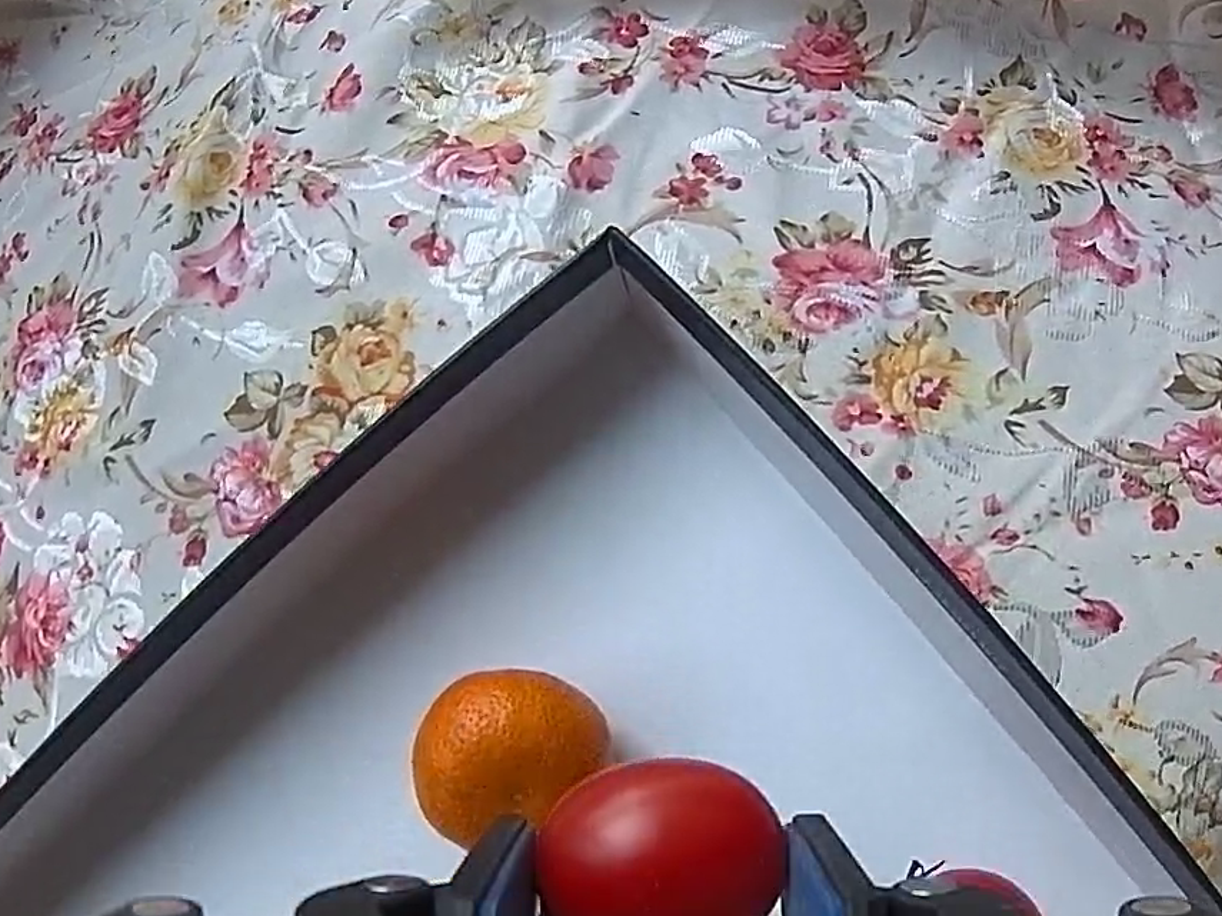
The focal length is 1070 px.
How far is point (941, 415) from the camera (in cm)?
24.1
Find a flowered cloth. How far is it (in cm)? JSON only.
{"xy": [36, 77], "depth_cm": 29.9}
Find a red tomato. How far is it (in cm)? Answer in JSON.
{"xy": [663, 858], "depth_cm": 12.3}
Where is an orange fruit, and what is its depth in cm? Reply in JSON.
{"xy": [505, 742], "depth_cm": 20.4}
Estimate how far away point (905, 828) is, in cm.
22.7
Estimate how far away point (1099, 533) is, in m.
0.234
